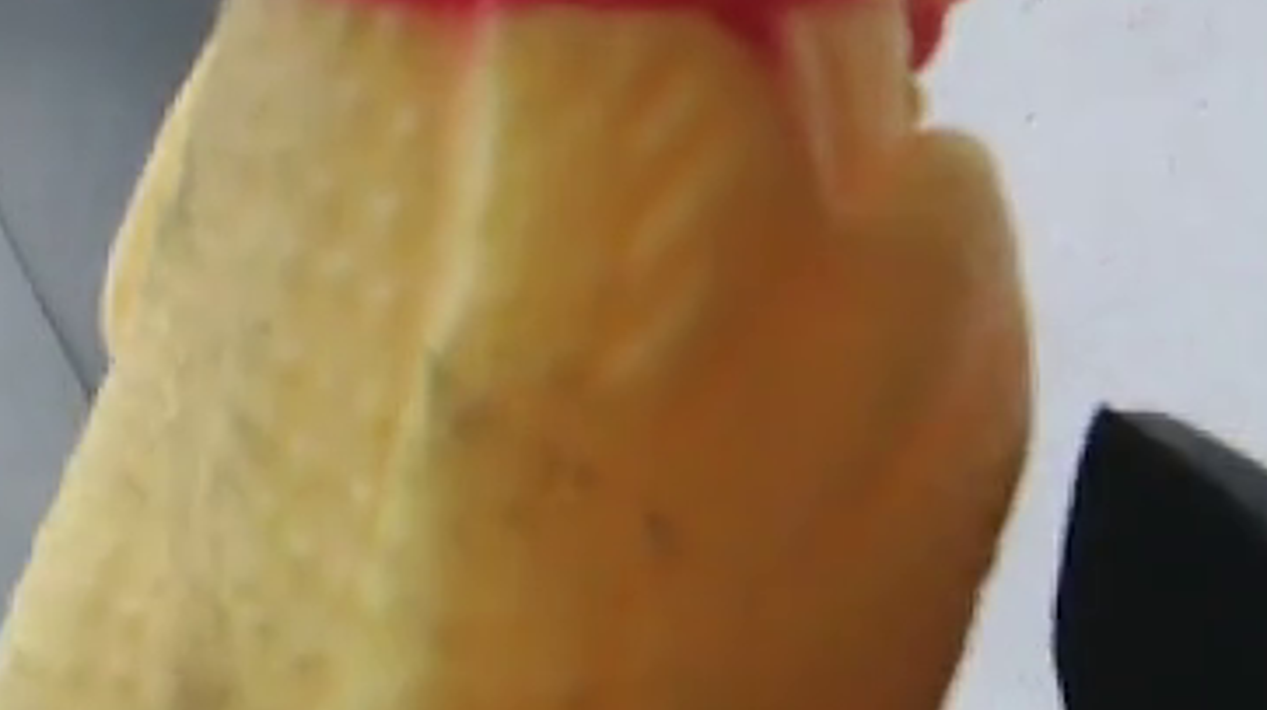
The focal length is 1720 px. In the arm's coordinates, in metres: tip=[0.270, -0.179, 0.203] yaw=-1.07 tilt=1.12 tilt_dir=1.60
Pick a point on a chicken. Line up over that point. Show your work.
Chicken: at (491, 620)
Where the gripper would land: (498, 608)
Gap right in the picture ~ 0.031 m
Gap up in the picture ~ 0.007 m
Picture right, in the arm's axes = (cos(yaw), sin(yaw)) = (cos(-1.07), sin(-1.07)) = (0.480, -0.877)
Picture up, in the arm's axes = (-sin(yaw), cos(yaw)) = (0.877, 0.480)
Move = gap right * picture right + gap up * picture up = 0.031 * (0.480, -0.877) + 0.007 * (0.877, 0.480) = (0.021, -0.024) m
Target = tip + move = (0.270, -0.179) + (0.021, -0.024) = (0.291, -0.203) m
Length of the move = sqrt(0.021**2 + (-0.024)**2) = 0.032 m
Lined up before the move (within 0.02 m)? 0.032 >= 0.02, so no
